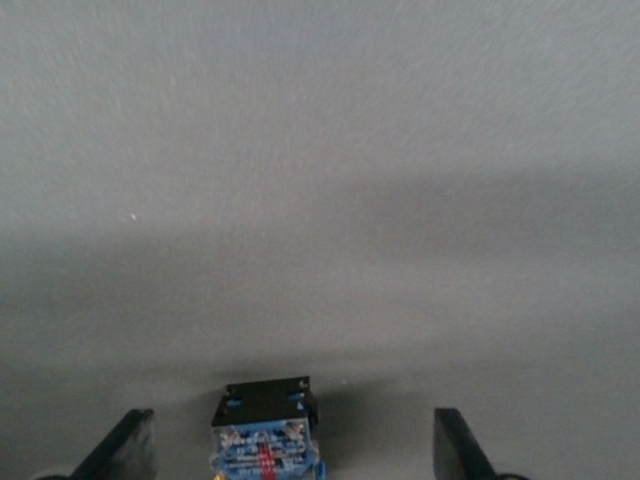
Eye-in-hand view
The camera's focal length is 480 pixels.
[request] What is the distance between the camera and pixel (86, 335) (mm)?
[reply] 176
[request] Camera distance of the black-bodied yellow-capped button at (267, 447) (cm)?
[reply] 15.8
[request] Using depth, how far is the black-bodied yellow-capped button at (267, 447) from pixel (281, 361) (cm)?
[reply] 3.3
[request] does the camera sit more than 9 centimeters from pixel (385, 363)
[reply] yes
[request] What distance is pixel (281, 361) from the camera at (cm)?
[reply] 18.1
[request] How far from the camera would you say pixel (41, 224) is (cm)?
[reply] 16.7
